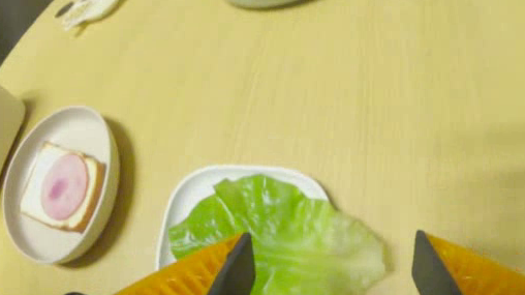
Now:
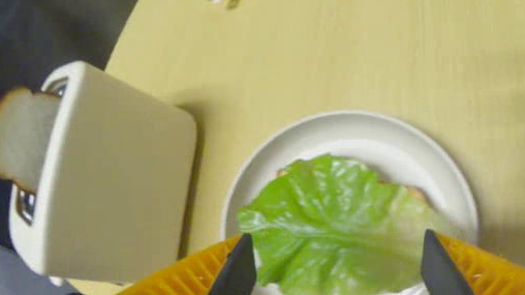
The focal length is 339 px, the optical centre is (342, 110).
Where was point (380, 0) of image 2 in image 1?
[146, 37]
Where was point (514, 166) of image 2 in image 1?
[155, 159]
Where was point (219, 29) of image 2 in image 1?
[66, 50]
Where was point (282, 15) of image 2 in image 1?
[94, 44]
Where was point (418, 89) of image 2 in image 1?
[128, 101]
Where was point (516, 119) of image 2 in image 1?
[172, 126]
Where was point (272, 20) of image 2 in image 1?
[87, 47]
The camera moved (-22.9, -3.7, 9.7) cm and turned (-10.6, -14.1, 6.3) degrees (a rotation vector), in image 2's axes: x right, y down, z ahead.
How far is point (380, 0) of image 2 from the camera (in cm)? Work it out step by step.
Match in image 1: (146, 37)
Lens distortion: too large to triangulate
Depth ≈ 34.6 cm
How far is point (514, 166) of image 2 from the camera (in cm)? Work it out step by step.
Match in image 1: (155, 159)
Lens distortion: too large to triangulate
Depth ≈ 23.1 cm
